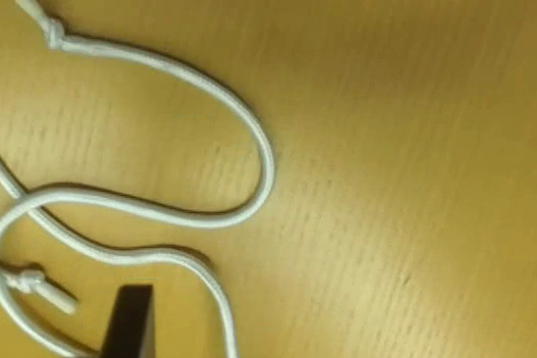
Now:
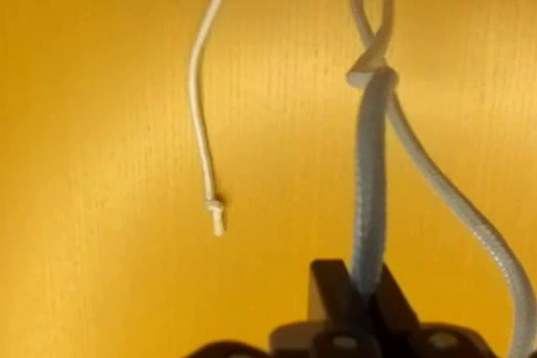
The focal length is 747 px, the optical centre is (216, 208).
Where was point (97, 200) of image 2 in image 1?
out of view
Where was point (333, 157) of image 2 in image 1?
out of view
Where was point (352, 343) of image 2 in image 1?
on the gripper
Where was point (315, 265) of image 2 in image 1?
on the gripper
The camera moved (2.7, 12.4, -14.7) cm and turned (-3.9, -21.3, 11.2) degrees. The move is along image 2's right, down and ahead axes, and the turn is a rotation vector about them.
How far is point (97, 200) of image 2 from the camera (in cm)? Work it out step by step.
In image 1: out of view, so can't triangulate
Depth ≈ 55.8 cm
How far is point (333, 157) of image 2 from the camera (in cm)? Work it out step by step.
In image 1: out of view, so can't triangulate
Depth ≈ 50.3 cm
